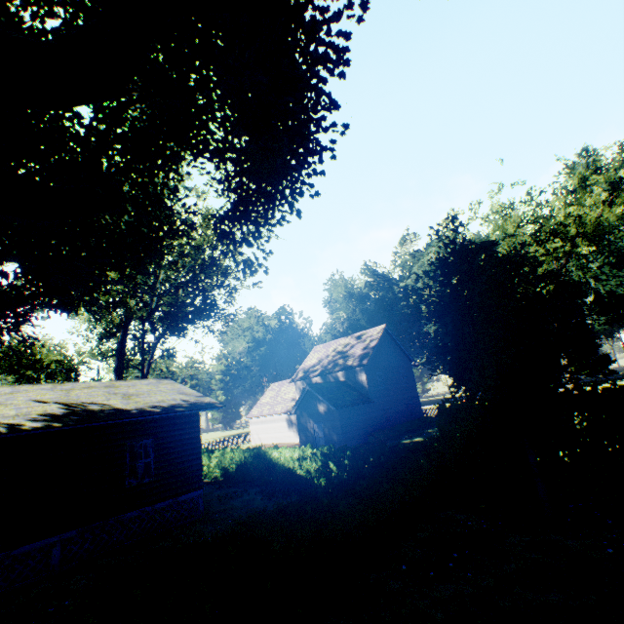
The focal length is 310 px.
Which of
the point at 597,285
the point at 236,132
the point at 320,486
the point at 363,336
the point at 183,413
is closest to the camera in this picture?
the point at 320,486

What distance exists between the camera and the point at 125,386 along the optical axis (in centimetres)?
1606

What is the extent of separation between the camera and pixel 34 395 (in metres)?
13.1

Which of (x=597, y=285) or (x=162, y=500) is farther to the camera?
(x=597, y=285)

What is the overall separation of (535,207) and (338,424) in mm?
23920

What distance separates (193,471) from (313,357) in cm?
2660

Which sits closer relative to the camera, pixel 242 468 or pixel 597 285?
pixel 242 468

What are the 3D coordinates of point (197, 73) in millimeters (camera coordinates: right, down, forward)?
(-4013, -8351, 10930)

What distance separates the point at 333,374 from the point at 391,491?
79.6ft

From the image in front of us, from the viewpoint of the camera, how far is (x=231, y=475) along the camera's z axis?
2002 centimetres

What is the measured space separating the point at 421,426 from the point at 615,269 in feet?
155

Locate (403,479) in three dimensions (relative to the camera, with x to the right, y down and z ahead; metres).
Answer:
(2.91, 5.33, 9.95)

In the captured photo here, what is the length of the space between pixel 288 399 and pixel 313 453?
1006 inches

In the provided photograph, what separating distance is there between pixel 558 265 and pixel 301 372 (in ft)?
99.3

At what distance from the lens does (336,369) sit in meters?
33.2

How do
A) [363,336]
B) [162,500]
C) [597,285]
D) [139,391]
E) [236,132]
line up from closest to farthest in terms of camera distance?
1. [236,132]
2. [162,500]
3. [139,391]
4. [363,336]
5. [597,285]

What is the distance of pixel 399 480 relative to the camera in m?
9.41

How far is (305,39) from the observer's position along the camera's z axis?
10.0 m

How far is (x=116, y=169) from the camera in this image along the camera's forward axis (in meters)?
12.8

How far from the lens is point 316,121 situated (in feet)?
36.2

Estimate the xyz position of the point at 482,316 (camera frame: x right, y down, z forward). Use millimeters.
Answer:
(5330, 137, 9773)

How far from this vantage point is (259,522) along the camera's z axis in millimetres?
6516

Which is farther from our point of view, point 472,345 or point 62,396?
point 62,396
